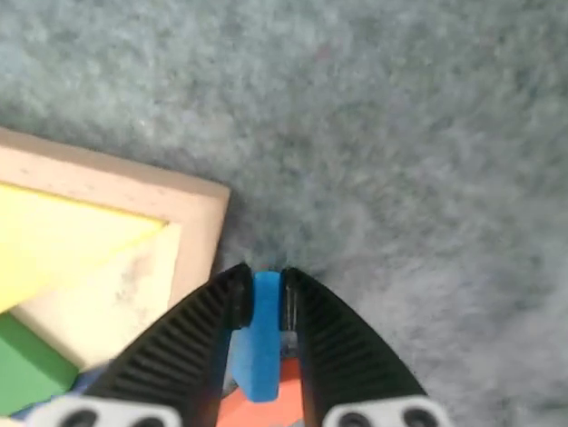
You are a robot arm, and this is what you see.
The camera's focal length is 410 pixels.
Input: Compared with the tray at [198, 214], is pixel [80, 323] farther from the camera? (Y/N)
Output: Y
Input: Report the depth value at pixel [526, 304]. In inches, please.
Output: Pixel [526, 304] sits about 5.0 in away.
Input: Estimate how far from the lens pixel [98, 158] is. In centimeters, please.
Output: Maybe 10.3 cm.
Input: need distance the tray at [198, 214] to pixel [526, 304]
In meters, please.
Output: approx 0.105 m
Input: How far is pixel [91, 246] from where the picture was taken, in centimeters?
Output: 10.9 cm, roughly.
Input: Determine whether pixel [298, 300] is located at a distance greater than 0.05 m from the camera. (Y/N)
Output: Y
